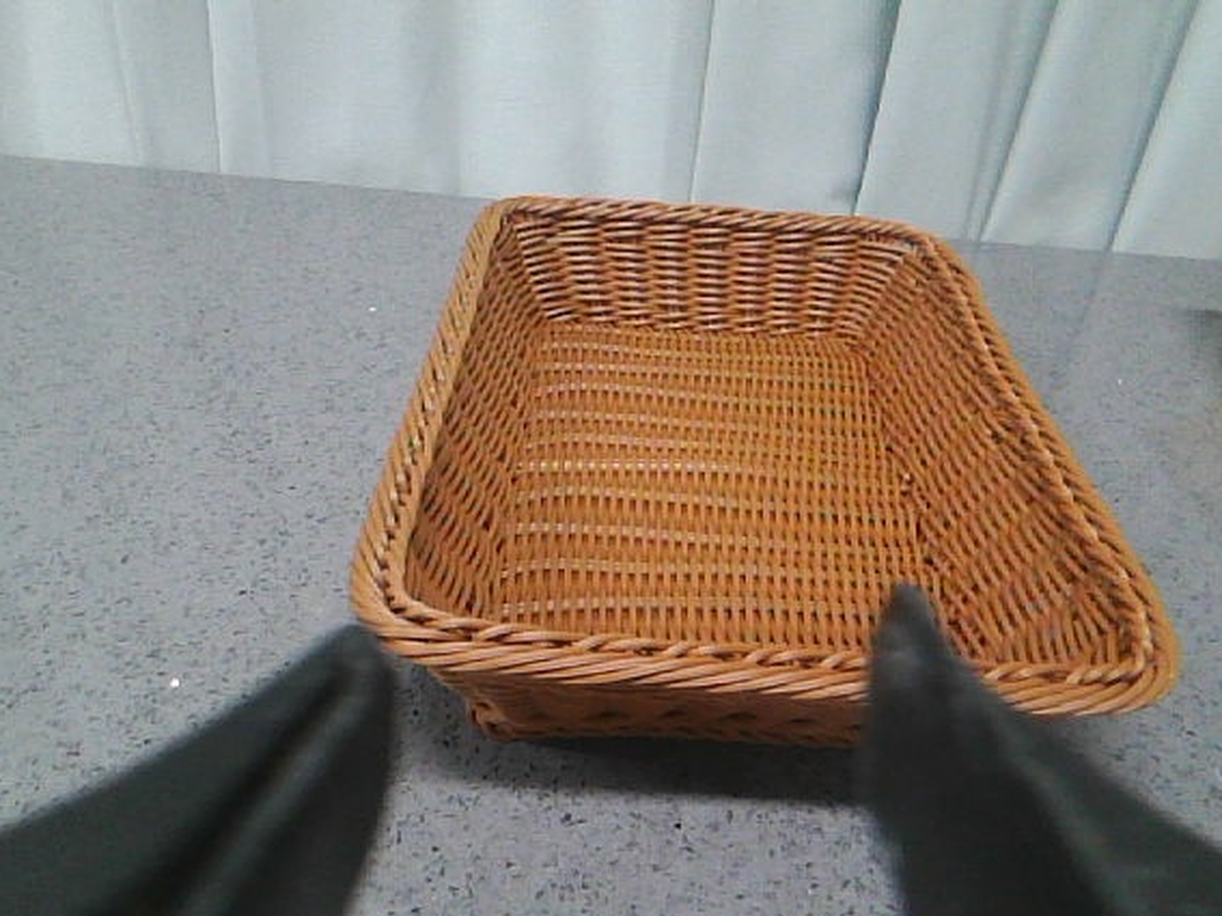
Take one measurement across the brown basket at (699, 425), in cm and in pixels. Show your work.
Real span ≈ 24.5 cm
Edge pixels: (386, 464), (1087, 479)
Span in pixels = √((1087 - 386)² + (479 - 464)²) = 701 px
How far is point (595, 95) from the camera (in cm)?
71.5
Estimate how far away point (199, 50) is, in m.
0.690
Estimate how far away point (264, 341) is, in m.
0.542
